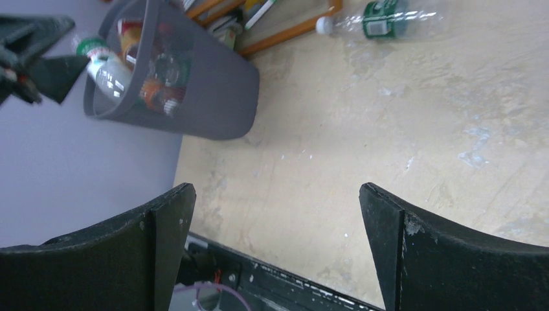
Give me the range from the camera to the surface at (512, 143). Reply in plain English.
Roughly 14.4 inches.
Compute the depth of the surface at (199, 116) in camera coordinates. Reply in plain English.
Estimated at 22.6 inches.
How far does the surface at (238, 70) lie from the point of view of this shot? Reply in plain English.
It's about 24.8 inches away.
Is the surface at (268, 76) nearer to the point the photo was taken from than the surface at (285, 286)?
no
